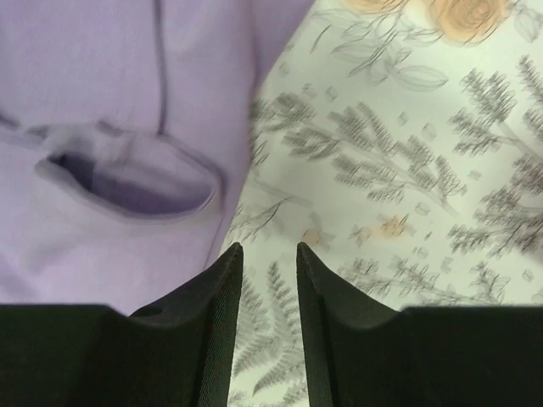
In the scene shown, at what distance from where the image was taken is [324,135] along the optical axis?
0.161m

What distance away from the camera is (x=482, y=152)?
149 mm

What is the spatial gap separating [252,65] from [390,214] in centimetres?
9.7

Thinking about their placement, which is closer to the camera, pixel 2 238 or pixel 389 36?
pixel 389 36

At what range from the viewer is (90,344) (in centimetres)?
3.3

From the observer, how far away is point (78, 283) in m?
0.211

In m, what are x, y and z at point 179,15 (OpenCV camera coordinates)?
(-0.039, -0.082, 0.140)

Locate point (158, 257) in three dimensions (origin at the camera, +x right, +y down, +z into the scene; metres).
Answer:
(-0.066, 0.029, 0.192)

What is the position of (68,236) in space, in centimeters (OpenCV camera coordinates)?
(-11.9, 1.7, 19.3)

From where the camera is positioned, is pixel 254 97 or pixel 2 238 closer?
pixel 254 97

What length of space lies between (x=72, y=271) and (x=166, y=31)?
15.5 cm

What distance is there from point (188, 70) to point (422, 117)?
0.352 ft

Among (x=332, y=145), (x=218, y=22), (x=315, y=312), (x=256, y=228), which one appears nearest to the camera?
(x=315, y=312)

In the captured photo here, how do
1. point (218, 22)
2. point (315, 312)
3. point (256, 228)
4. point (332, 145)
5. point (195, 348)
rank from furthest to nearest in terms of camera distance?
1. point (256, 228)
2. point (332, 145)
3. point (218, 22)
4. point (315, 312)
5. point (195, 348)

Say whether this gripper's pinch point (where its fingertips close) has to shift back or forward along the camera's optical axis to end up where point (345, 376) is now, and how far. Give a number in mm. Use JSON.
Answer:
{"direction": "back", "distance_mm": 91}

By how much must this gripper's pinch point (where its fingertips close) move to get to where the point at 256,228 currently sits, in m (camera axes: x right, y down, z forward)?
(-0.007, -0.007, 0.035)

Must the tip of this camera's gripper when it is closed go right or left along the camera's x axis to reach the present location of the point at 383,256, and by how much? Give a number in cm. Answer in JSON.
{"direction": "right", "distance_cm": 6.0}

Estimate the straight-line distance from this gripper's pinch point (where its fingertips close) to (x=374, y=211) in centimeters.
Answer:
5.9

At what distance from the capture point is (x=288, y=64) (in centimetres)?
15.4

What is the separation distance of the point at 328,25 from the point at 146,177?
11.3cm

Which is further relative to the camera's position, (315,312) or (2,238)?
(2,238)

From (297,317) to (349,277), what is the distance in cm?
4.2

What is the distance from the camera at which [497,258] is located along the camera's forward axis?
0.162 m

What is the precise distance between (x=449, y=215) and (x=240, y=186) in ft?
0.344

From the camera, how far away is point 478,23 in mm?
134

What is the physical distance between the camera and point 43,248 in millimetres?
205

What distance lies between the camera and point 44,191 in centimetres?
16.5
